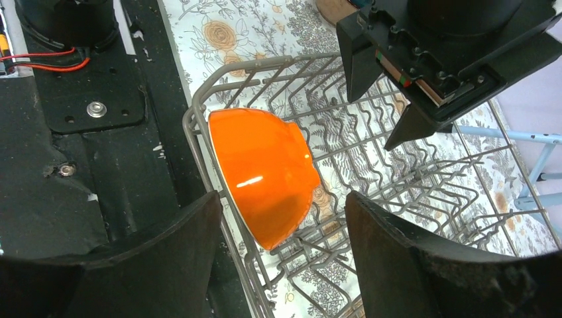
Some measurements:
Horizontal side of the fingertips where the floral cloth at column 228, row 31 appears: left
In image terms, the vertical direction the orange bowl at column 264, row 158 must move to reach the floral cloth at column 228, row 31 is up.
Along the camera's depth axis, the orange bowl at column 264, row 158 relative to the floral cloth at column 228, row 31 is closer.
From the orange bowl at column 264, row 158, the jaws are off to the right as seen in the photo.
